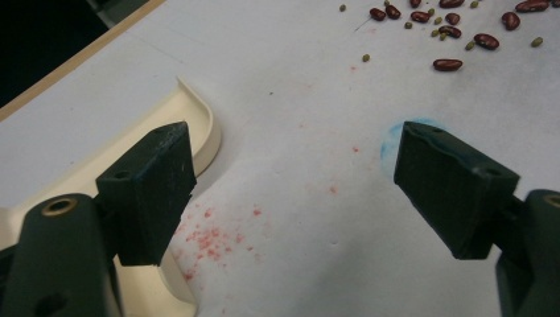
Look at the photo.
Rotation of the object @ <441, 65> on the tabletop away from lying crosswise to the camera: 18°
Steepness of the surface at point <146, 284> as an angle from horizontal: 4°
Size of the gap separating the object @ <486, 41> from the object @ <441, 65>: 0.8 in
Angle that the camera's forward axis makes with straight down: 38°
